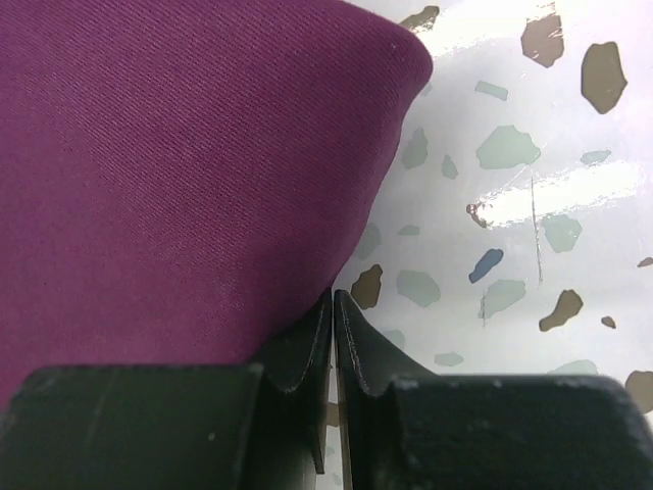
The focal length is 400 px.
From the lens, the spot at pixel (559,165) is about 13.3 cm away.
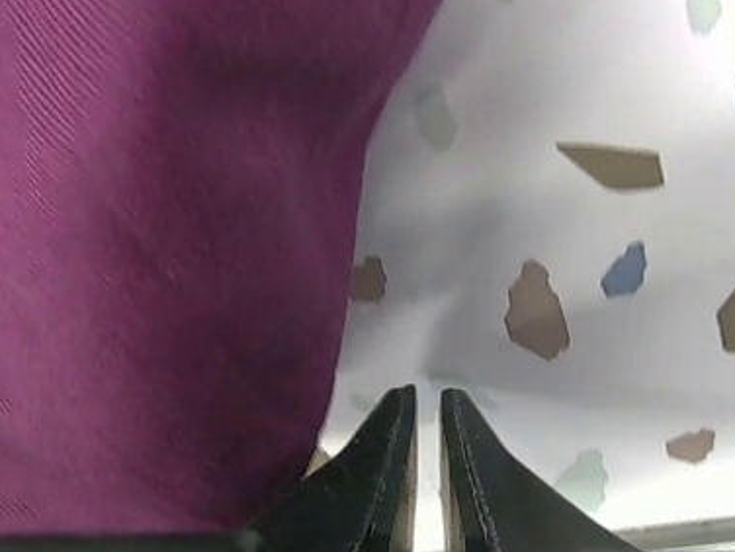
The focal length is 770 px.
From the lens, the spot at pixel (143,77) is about 10.0 cm away.
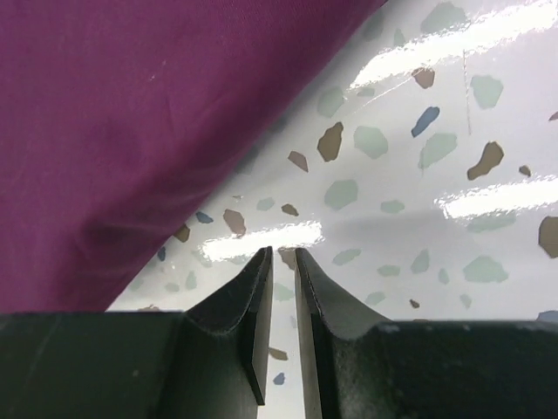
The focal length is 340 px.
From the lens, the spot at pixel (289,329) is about 21.5 cm away.
